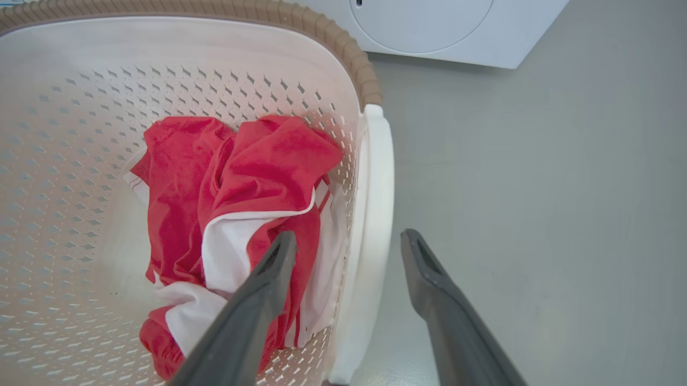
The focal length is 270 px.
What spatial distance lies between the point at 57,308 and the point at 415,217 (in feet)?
0.986

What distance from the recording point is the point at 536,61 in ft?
0.815

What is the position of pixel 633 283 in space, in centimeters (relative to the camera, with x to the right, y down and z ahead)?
(23.3, 5.6, 20.4)

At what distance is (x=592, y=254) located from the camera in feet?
0.694

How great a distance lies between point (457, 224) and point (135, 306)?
0.295 m

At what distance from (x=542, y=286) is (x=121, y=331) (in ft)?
1.143

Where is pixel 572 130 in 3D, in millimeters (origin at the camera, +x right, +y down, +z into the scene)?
(205, -76, 233)

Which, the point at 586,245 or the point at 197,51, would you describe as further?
the point at 586,245

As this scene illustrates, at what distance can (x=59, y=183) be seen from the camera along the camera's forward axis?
0.645ft

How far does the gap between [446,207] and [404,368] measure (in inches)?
5.40

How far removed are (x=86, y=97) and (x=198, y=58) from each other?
4.11 inches

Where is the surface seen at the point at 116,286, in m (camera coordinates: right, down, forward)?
(-0.207, 0.066, 0.235)

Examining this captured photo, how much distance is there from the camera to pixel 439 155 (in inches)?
9.50

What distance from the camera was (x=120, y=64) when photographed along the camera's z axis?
166 millimetres

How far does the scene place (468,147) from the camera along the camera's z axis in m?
0.241

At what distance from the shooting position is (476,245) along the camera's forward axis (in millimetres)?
224

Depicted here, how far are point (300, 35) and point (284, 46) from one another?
0.014 m

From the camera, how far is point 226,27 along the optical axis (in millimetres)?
135

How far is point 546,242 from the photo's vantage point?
0.218 m

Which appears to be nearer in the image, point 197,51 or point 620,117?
point 197,51
